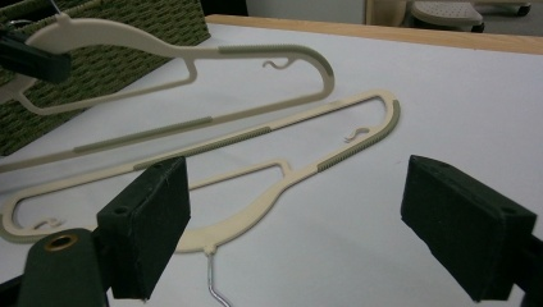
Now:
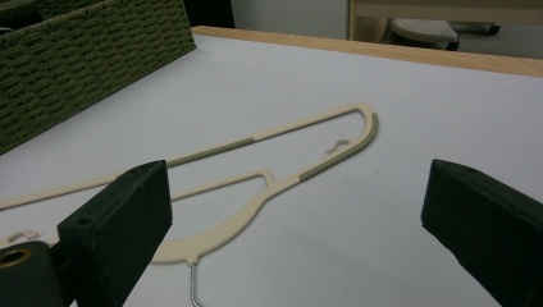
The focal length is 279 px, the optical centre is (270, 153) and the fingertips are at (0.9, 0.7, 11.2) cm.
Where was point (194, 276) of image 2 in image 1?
[212, 265]
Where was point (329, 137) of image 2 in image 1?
[349, 125]
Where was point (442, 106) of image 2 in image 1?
[469, 92]
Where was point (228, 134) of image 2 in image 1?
[244, 123]
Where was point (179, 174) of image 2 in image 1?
[196, 164]
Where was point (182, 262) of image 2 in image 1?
[200, 252]
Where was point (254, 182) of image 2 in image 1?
[270, 171]
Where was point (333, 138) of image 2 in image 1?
[352, 126]
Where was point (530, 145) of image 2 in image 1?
out of view
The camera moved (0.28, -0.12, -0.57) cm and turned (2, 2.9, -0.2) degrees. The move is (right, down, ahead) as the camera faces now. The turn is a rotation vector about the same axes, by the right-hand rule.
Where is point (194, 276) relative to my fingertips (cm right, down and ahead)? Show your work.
Match in image 1: (212, 265)
Lens distortion: small
With the camera's turn undone = (212, 265) rotated by (-2, -2.9, 0.2) degrees = (196, 278)
Parallax in x = 196 − 194 = 2 px, too small to triangulate
Depth by eye ≈ 19.6 cm
Right of the camera = (x − centre x) × depth ÷ focal length = (194 − 270) × 19.6 ÷ 279 = -5.3 cm
Down from the camera = (y − centre y) × depth ÷ focal length = (276 − 153) × 19.6 ÷ 279 = 8.6 cm
Offset = (right, down, depth) − fingertips = (-5.3, 8.6, 19.6) − (0.9, 0.7, 11.2) = (-6.2, 7.9, 8.4) cm
Is that point where the fingertips would close? no
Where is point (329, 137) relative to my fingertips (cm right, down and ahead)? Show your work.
Match in image 1: (349, 125)
Lens distortion: small
With the camera's turn undone = (349, 125) rotated by (-2, -2.9, 0.2) degrees = (334, 135)
Parallax in x = 334 − 329 = 5 px, too small to triangulate
Depth by eye ≈ 28.7 cm
Right of the camera = (x − centre x) × depth ÷ focal length = (329 − 270) × 28.7 ÷ 279 = 6.1 cm
Down from the camera = (y − centre y) × depth ÷ focal length = (137 − 153) × 28.7 ÷ 279 = -1.6 cm
Offset = (right, down, depth) − fingertips = (6.1, -1.6, 28.7) − (0.9, 0.7, 11.2) = (5.2, -2.3, 17.5) cm
Is that point where the fingertips would close? no
